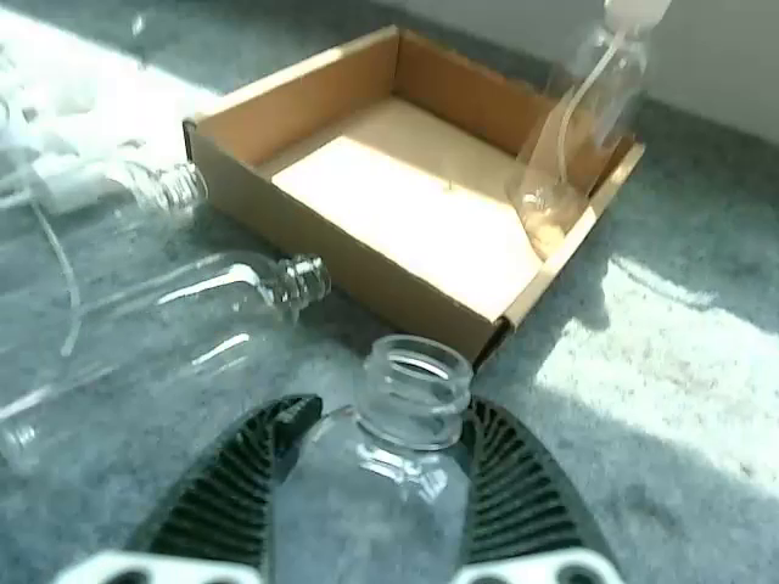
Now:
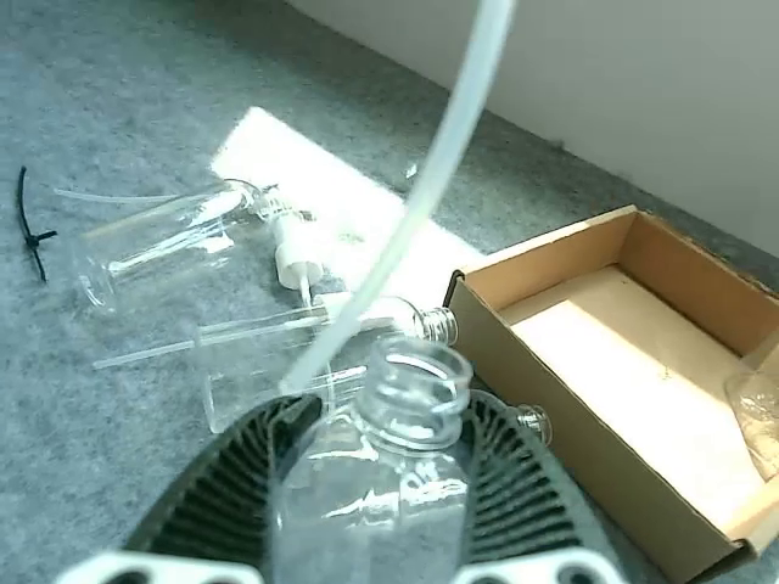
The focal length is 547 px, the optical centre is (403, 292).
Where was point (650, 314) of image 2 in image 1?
[431, 136]
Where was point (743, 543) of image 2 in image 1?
[503, 319]
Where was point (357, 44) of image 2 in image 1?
out of view
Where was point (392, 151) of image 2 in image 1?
[121, 8]
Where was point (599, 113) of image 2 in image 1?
out of view
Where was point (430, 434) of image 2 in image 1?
moved
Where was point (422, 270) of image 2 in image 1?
[174, 136]
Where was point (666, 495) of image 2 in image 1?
[432, 294]
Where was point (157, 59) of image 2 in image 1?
out of view
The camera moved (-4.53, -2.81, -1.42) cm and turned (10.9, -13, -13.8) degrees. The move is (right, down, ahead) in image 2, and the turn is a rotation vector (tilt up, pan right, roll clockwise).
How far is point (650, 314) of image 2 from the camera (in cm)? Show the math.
In image 1: (431, 136)
Lens distortion: small
Corrected for the turn = (431, 136) rotated by (-10.9, 13, 13.8) degrees = (580, 265)
Shift in x = 580 − 650 = -70 px
Pixels from centre = 580 − 403 = 177 px
Depth = (focal length × move right − pixels from centre × move ahead) ÷ shift = (547 × (-4.53) − 177 × (-1.42)) ÷ (-70) = (-2477.91 − (-251.34)) ÷ (-70) = -2226.57 ÷ (-70) = 31.8 cm
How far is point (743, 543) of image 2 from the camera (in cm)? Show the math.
In image 1: (503, 319)
Lens distortion: small
Corrected for the turn = (503, 319) rotated by (-10.9, 13, 13.8) degrees = (620, 473)
Shift in x = 620 − 743 = -123 px
Pixels from centre = 620 − 403 = 217 px
Depth = (focal length × move right − pixels from centre × move ahead) ÷ shift = (547 × (-4.53) − 217 × (-1.42)) ÷ (-123) = (-2477.91 − (-308.14)) ÷ (-123) = -2169.77 ÷ (-123) = 17.6 cm
